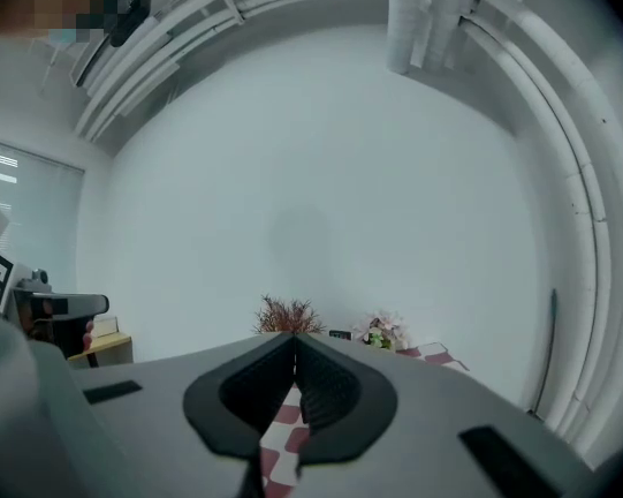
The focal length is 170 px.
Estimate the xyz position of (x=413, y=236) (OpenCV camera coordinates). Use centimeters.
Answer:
(35.8, -4.2, 56.9)

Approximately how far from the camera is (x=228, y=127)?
0.749m

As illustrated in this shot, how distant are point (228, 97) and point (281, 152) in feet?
2.028

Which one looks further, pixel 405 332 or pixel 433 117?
pixel 433 117

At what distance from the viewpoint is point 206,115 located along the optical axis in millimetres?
793

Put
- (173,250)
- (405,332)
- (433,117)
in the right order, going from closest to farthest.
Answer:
(405,332)
(433,117)
(173,250)

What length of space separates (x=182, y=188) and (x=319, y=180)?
752 mm

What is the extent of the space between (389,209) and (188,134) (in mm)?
1204

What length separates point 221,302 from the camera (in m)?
0.689

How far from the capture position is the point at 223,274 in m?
0.694

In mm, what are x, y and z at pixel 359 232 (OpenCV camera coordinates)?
(170, -58, 605)

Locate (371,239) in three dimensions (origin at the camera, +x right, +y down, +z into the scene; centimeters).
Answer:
(20.9, -3.4, 59.6)

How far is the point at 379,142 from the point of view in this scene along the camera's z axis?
2.001ft

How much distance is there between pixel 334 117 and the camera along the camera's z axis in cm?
64.9

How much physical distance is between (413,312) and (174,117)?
6.015 feet

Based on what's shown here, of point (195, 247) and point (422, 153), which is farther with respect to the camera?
point (195, 247)

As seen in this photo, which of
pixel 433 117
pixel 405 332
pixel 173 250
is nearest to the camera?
pixel 405 332

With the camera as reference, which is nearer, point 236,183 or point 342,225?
point 342,225

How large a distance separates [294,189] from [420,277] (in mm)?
563

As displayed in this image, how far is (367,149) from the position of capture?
617 millimetres

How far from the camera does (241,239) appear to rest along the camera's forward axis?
2.259ft

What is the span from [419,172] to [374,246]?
1.094ft

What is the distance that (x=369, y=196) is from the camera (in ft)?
1.991
